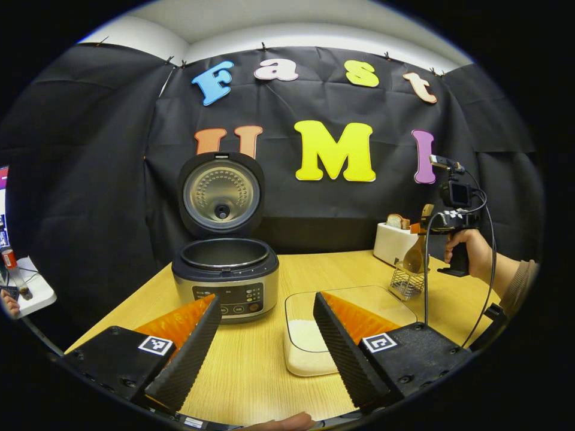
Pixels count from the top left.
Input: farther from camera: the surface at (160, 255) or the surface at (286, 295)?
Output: The more distant is the surface at (160, 255).
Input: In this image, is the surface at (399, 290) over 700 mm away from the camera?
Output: No
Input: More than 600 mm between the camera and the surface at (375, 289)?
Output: No
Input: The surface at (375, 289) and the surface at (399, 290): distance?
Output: It comes to 77 mm.
